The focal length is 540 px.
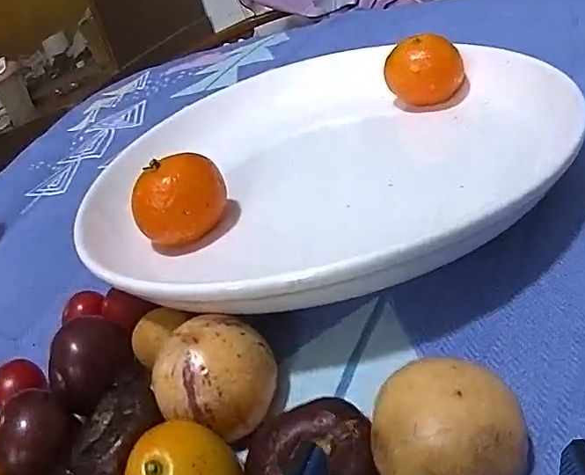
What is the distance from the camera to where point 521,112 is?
0.870ft

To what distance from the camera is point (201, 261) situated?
24.4 cm

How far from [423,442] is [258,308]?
77 millimetres

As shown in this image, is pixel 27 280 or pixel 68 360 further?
pixel 27 280

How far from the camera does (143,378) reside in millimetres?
198

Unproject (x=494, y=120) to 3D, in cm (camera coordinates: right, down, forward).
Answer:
(10.6, -6.6, 27.6)

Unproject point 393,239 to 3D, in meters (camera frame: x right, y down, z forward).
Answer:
(0.040, 0.001, 0.212)

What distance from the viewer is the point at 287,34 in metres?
0.586

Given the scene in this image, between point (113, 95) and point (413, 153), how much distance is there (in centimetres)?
52.0

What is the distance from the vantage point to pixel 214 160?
343 mm

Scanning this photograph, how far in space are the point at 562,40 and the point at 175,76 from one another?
0.423 metres

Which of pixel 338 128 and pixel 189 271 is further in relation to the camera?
pixel 338 128

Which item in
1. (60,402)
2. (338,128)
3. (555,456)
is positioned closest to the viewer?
(555,456)

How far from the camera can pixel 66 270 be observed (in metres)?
0.329

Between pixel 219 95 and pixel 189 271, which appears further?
pixel 219 95

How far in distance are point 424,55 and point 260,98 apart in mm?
120

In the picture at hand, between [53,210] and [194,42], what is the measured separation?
118.1cm

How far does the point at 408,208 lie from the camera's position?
230 millimetres

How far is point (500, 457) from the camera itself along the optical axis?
0.115 meters

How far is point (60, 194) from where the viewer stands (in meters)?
0.457

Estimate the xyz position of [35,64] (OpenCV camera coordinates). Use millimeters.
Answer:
(-940, -619, 1702)

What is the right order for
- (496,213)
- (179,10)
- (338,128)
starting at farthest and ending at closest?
1. (179,10)
2. (338,128)
3. (496,213)
